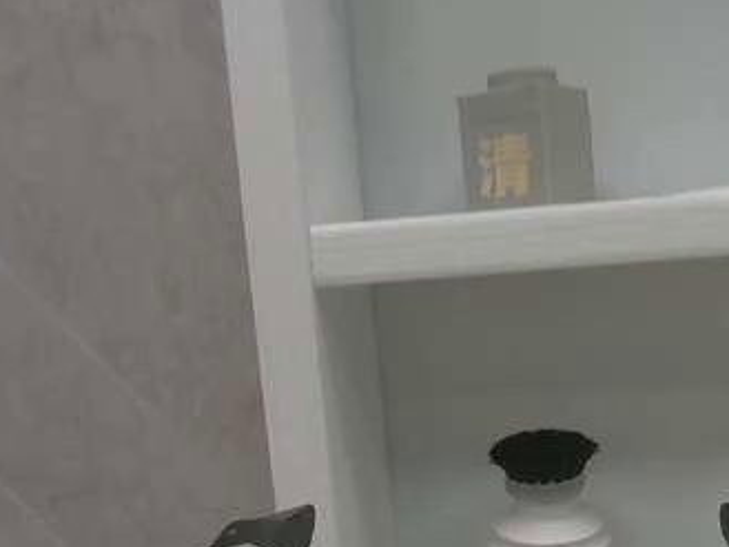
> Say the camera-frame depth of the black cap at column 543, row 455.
27.5cm
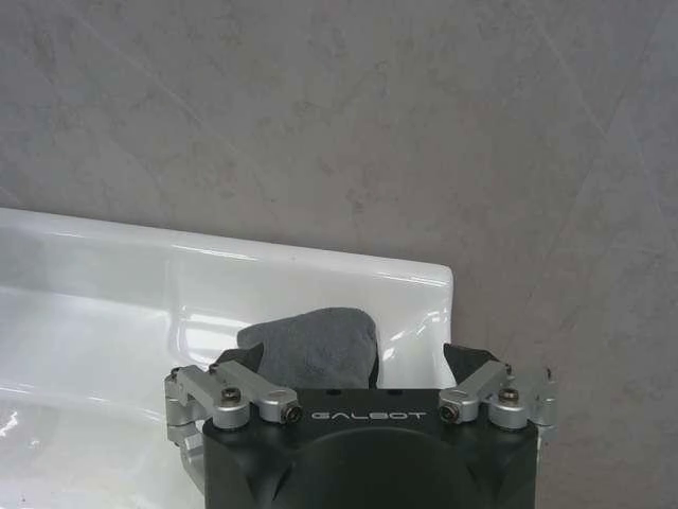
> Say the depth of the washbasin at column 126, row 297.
35.2cm
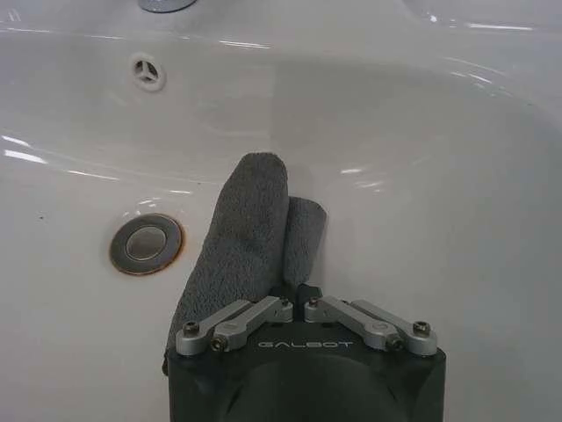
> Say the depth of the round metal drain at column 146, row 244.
28.3cm
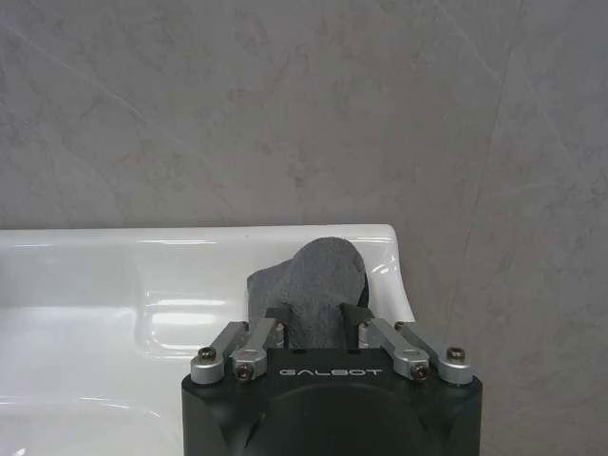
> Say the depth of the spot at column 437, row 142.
30.0cm
